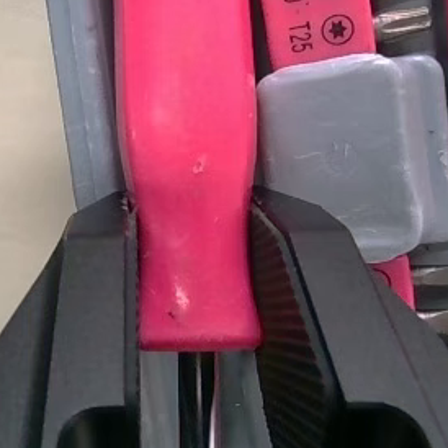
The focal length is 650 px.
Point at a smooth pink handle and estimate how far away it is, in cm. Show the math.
Position in the image: (185, 102)
Opposite edges: (117, 72), (252, 66)
Apparent span = √((252 - 117)² + (72 - 66)²) = 135 px
Real span ≈ 2.0 cm
Distance = focal length × real span / apparent span = 650 × 2.0 / 135 = 9.6 cm
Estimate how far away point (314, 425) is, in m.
0.063
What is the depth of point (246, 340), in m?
0.085
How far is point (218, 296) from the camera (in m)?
0.085
